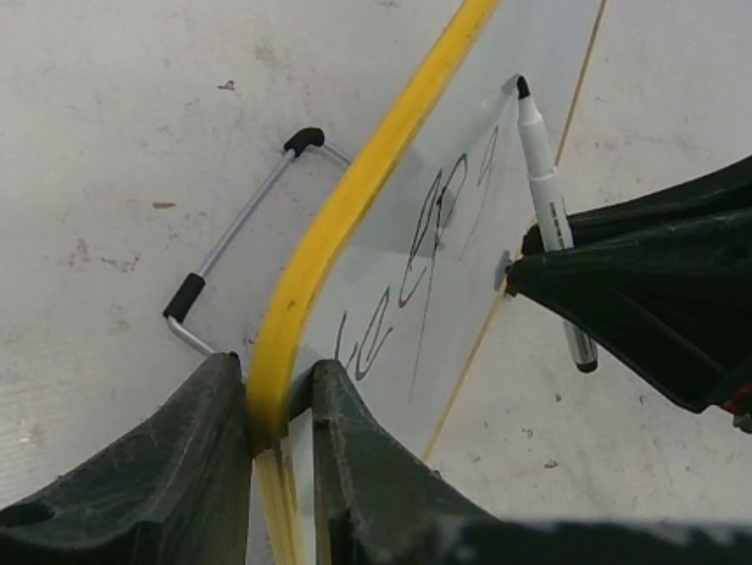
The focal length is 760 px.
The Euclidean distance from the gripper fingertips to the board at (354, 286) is 2cm.
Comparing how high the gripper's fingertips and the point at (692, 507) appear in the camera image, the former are higher.
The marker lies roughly 16cm from the fingertips.
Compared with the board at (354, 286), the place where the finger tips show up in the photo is lower.
